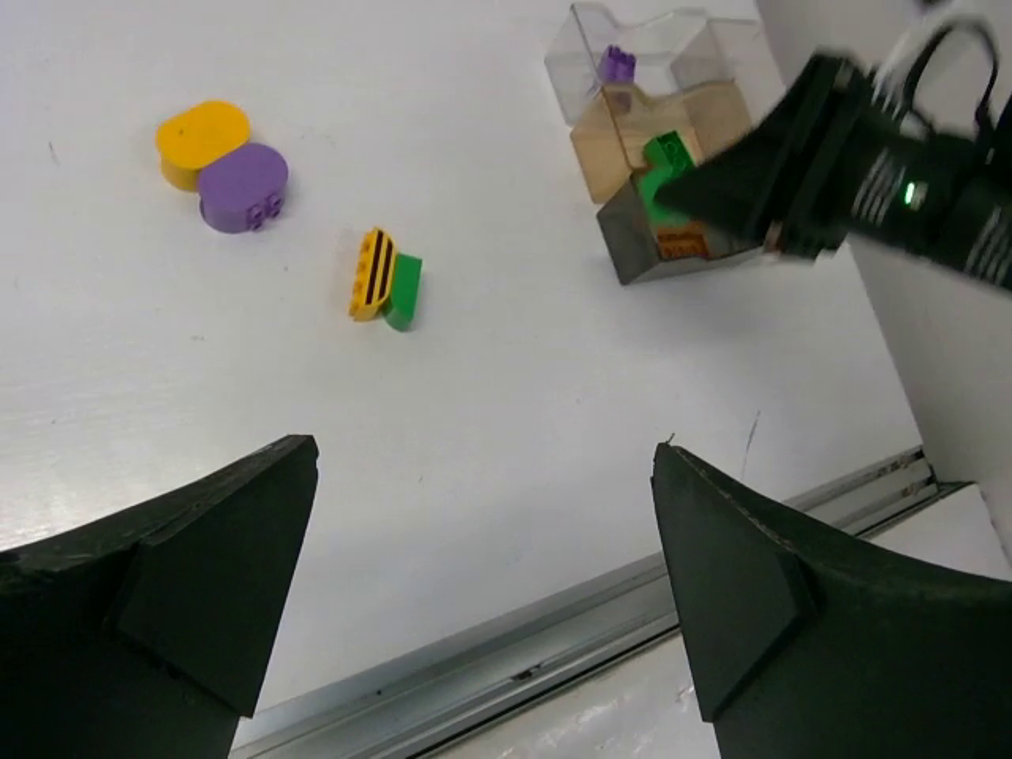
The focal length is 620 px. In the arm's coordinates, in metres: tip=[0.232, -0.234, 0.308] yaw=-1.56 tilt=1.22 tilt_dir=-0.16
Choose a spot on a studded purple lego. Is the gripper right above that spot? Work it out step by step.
Studded purple lego: at (241, 188)
Spot straight below the gripper: (317, 529)
Gap right in the image ≈ -0.075 m
Gap up in the image ≈ 0.217 m
Image right, in the arm's axes = (cos(yaw), sin(yaw)) = (cos(-1.56), sin(-1.56)) = (0.011, -1.000)
Image up, in the arm's axes = (-sin(yaw), cos(yaw)) = (1.000, 0.011)
Move = gap right × image right + gap up × image up = -0.075 × (0.011, -1.000) + 0.217 × (1.000, 0.011) = (0.216, 0.077) m
Goal = tip + move = (0.232, -0.234) + (0.216, 0.077) = (0.448, -0.157) m
Distance to move = √(0.216² + 0.077²) = 0.229 m
Lined up (within 0.02 m)? 0.229 ≥ 0.02, so no
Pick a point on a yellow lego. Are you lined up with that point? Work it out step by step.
Yellow lego: at (373, 275)
Spot straight below the gripper: (317, 529)
Gap right in the image ≈ 0.018 m
Gap up in the image ≈ 0.171 m
Image right, in the arm's axes = (cos(yaw), sin(yaw)) = (cos(-1.56), sin(-1.56)) = (0.011, -1.000)
Image up, in the arm's axes = (-sin(yaw), cos(yaw)) = (1.000, 0.011)
Move = gap right × image right + gap up × image up = 0.018 × (0.011, -1.000) + 0.171 × (1.000, 0.011) = (0.171, -0.016) m
Goal = tip + move = (0.232, -0.234) + (0.171, -0.016) = (0.403, -0.250) m
Distance to move = √(0.171² + (-0.016)²) = 0.172 m
Lined up (within 0.02 m)? 0.172 ≥ 0.02, so no
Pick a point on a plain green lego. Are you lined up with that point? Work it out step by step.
Plain green lego: at (402, 304)
Spot straight below the gripper: (317, 529)
Gap right in the image ≈ 0.040 m
Gap up in the image ≈ 0.154 m
Image right, in the arm's axes = (cos(yaw), sin(yaw)) = (cos(-1.56), sin(-1.56)) = (0.011, -1.000)
Image up, in the arm's axes = (-sin(yaw), cos(yaw)) = (1.000, 0.011)
Move = gap right × image right + gap up × image up = 0.040 × (0.011, -1.000) + 0.154 × (1.000, 0.011) = (0.154, -0.038) m
Goal = tip + move = (0.232, -0.234) + (0.154, -0.038) = (0.386, -0.272) m
Distance to move = √(0.154² + (-0.038)²) = 0.159 m
Lined up (within 0.02 m)? 0.159 ≥ 0.02, so no
